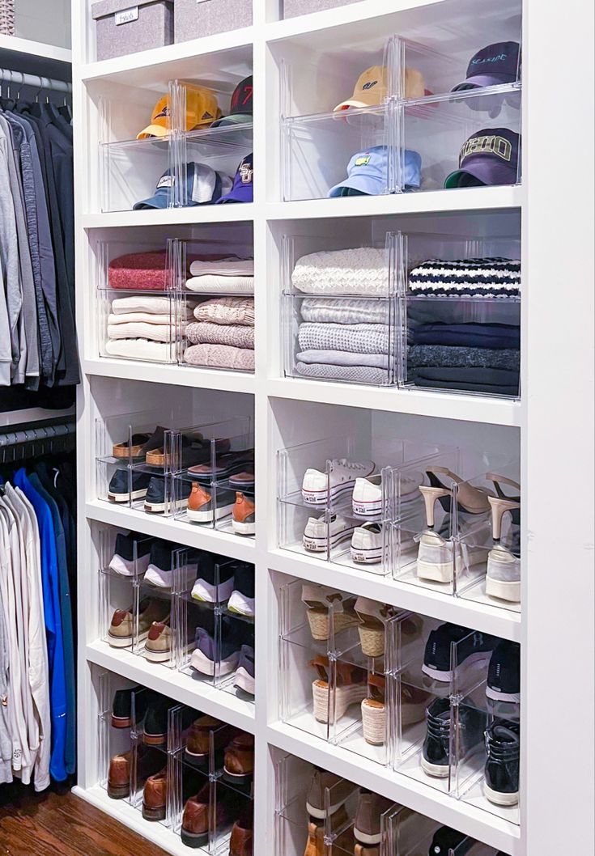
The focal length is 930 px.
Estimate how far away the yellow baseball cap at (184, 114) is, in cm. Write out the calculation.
Opposite edges: (136, 135), (220, 114)
Actual span ≈ 21.0 cm
Apparent span = √((220 - 136)² + (135 - 114)²) = 87 px
Distance = focal length · actual span / apparent span = 930 · 21.0 / 87 = 224.5 cm
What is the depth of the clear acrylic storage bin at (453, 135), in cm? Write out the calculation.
Opposite edges: (403, 135), (521, 135)
Actual span ≈ 22.8 cm
Apparent span = 521 - 403 = 118 px
Distance = focal length · actual span / apparent span = 930 · 22.8 / 118 = 179.7 cm
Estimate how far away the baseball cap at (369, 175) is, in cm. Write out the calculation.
Opposite edges: (329, 190), (420, 186)
Actual span ≈ 18.2 cm
Apparent span = √((420 - 329)² + (190 - 186)²) = 91 px
Distance = focal length · actual span / apparent span = 930 · 18.2 / 91 = 186.0 cm
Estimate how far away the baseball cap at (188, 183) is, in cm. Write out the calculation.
Opposite edges: (138, 201), (227, 192)
Actual span ≈ 21.0 cm
Apparent span = √((227 - 138)² + (201 - 192)²) = 89 px
Distance = focal length · actual span / apparent span = 930 · 21.0 / 89 = 219.4 cm
